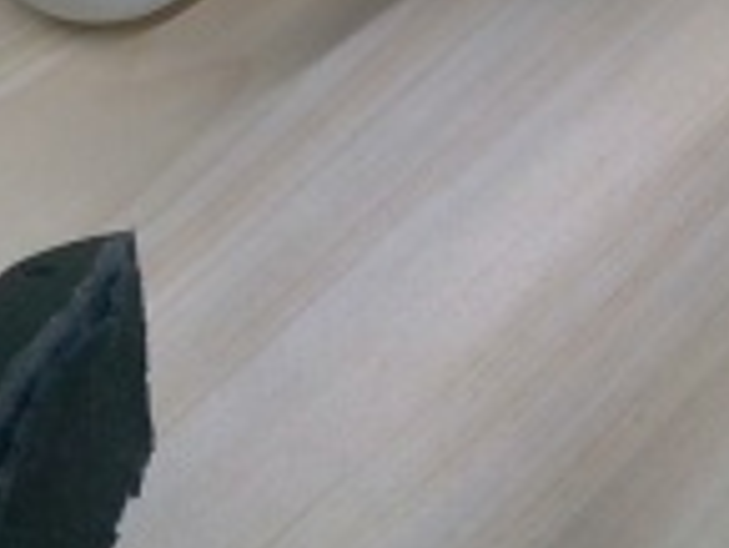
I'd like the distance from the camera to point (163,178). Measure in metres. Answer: 0.203 metres.
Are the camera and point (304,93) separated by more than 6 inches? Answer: Yes.
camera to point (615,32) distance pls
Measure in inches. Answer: 8.7 inches.
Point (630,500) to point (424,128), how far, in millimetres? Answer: 80 millimetres.
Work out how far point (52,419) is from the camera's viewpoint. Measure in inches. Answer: 3.1 inches.
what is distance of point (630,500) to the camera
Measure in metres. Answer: 0.170 metres.
